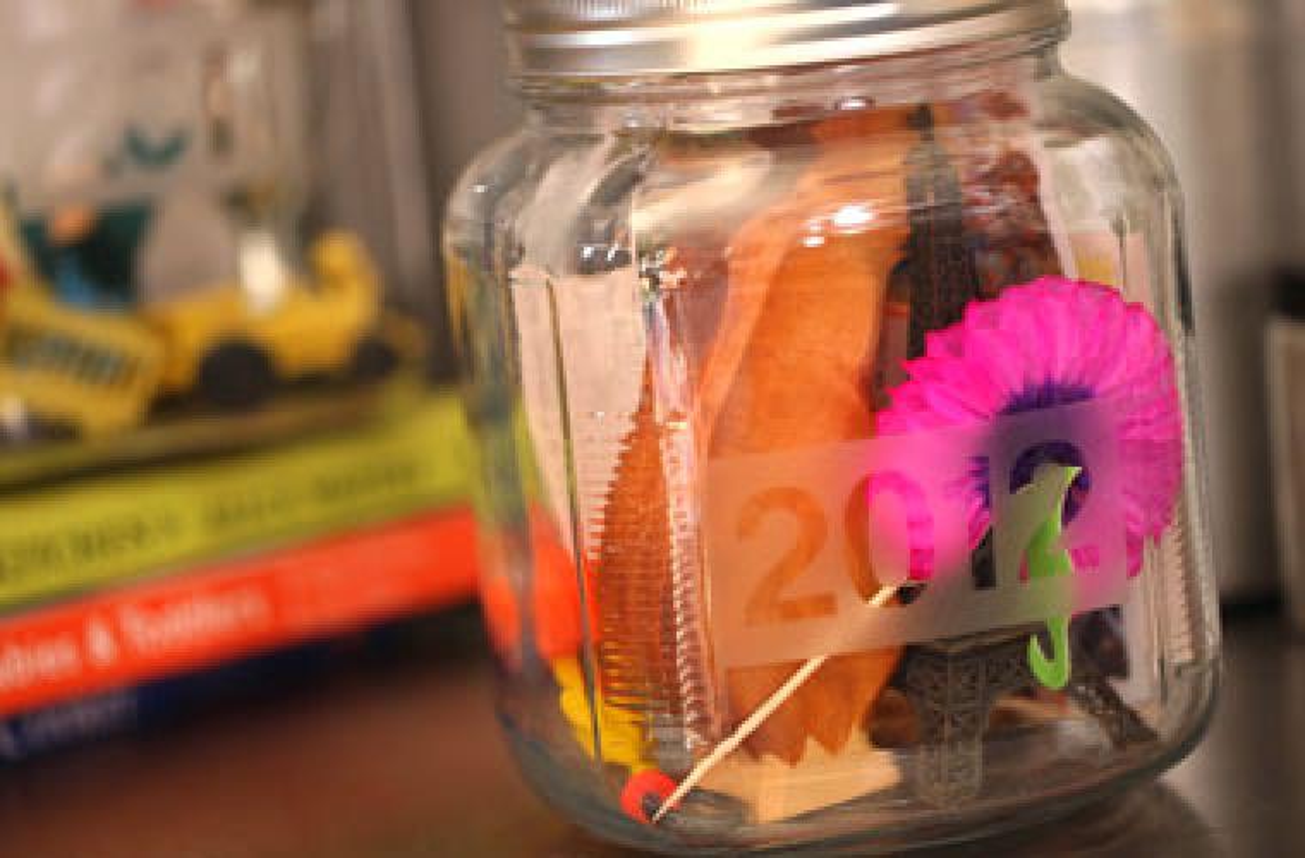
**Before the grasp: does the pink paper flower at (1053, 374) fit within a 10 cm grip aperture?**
Yes.

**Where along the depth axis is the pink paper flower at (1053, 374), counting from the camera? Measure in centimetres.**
66.4 cm.

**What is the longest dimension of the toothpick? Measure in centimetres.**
6.5 cm.

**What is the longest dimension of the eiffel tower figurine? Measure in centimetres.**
13.2 cm.

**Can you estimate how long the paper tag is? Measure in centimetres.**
8.1 cm.

